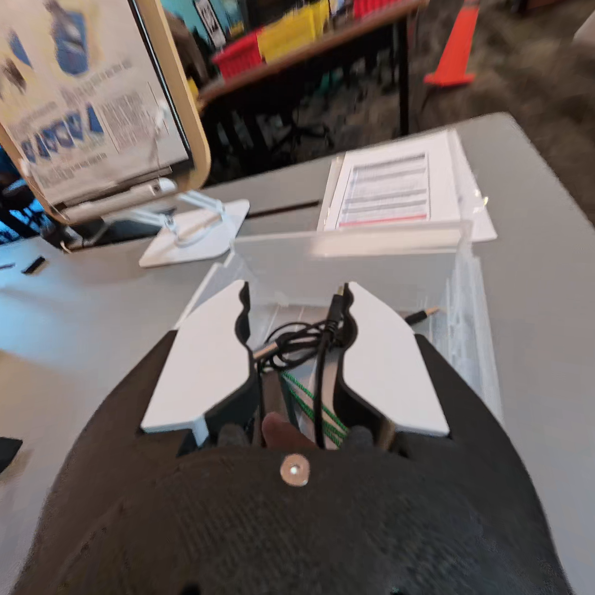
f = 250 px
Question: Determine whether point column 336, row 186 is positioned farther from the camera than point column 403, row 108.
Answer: No

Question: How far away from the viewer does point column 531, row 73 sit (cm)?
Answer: 186.2 centimetres

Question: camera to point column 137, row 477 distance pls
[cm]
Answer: 5.2 centimetres

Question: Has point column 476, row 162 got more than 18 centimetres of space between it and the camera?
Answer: Yes

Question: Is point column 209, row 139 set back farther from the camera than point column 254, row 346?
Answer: Yes

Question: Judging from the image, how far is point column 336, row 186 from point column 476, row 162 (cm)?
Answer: 20.8 centimetres

